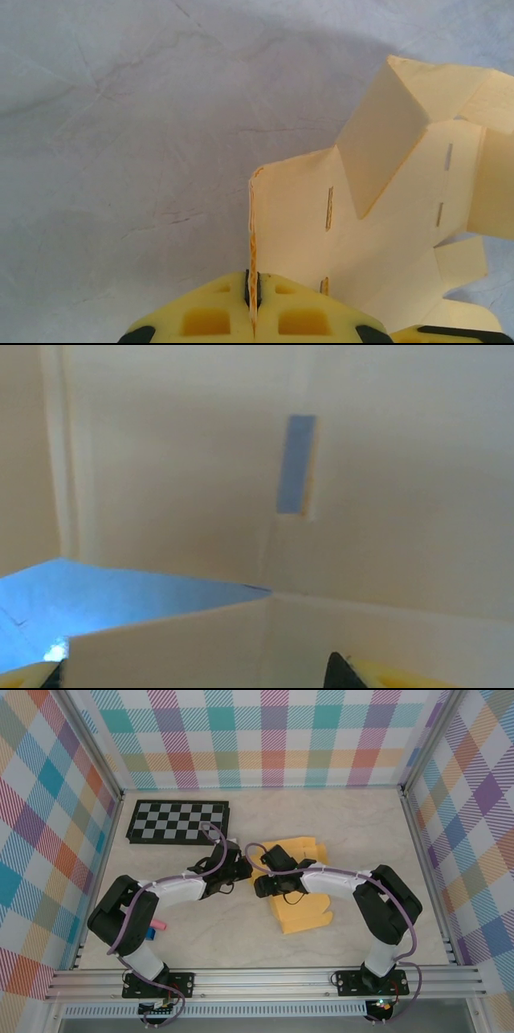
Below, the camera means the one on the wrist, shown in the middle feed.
sideways and up-down gripper shift to the paper box @ (173, 400) (mm) = 5 to the left; 52 up
jaw tips to the paper box @ (173, 400) forward along the approach axis (mm) = 20
